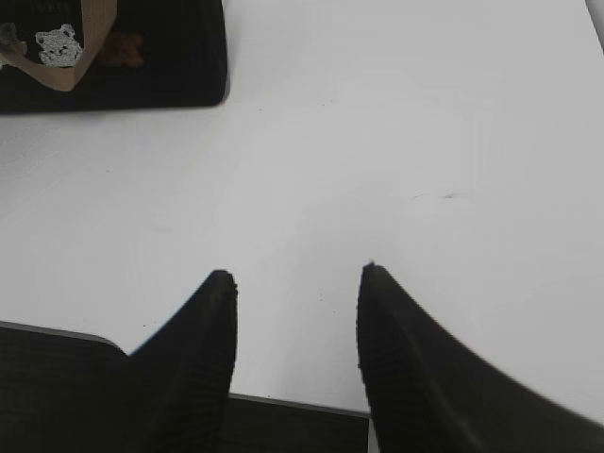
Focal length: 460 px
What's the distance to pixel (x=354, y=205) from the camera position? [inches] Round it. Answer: 15 in.
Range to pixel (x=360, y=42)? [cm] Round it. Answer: 49 cm.
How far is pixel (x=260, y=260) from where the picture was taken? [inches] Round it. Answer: 14 in.
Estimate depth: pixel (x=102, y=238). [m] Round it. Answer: 0.36 m.
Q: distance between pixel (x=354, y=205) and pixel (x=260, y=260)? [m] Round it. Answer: 0.09 m.
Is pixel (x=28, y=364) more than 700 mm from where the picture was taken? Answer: No.
